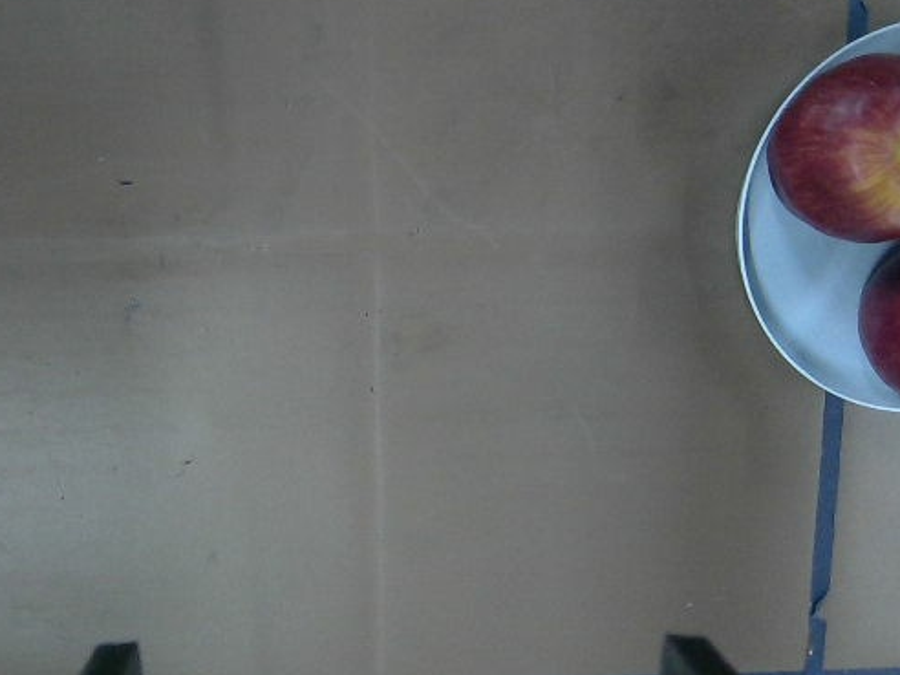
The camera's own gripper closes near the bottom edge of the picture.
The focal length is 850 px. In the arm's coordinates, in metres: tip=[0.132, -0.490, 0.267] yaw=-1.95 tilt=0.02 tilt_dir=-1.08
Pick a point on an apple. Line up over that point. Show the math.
Apple: at (844, 138)
Going straight down, the gripper lands at: (355, 422)
Gap right in the image: about 0.195 m
Gap up in the image: about 0.124 m
Image right, in the arm's axes = (cos(yaw), sin(yaw)) = (cos(-1.95), sin(-1.95)) = (-0.370, -0.929)
Image up, in the arm's axes = (-sin(yaw), cos(yaw)) = (0.929, -0.370)
Move = gap right * image right + gap up * image up = 0.195 * (-0.370, -0.929) + 0.124 * (0.929, -0.370) = (0.043, -0.227) m
Target = tip + move = (0.132, -0.490) + (0.043, -0.227) = (0.175, -0.717) m
Distance to move = sqrt(0.043^2 + (-0.227)^2) = 0.231 m
Lined up before moving (within 0.02 m)? 0.231 >= 0.02, so no
